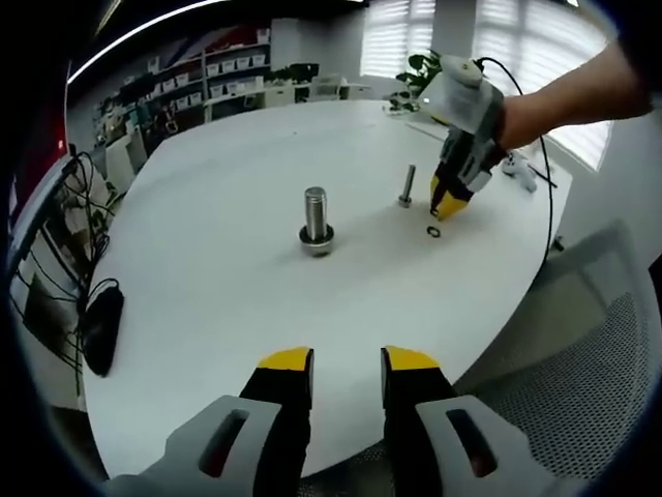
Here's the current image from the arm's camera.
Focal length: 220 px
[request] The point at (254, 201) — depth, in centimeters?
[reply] 29.0cm
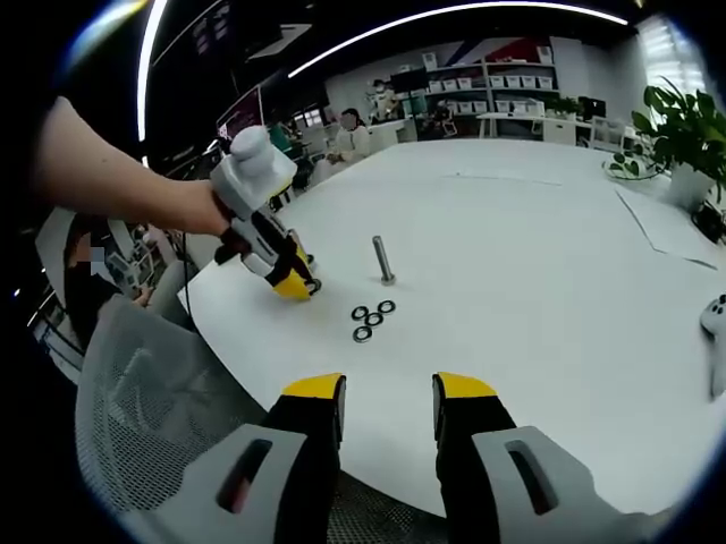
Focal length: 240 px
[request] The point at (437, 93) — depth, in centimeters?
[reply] 415.7cm
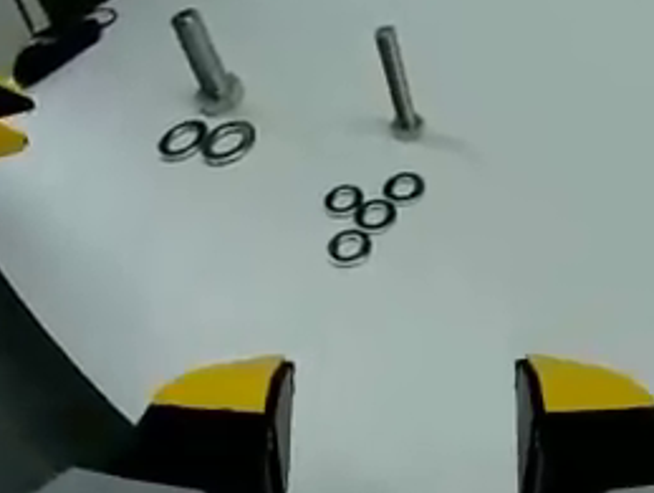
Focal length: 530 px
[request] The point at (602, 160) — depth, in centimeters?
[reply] 21.9cm
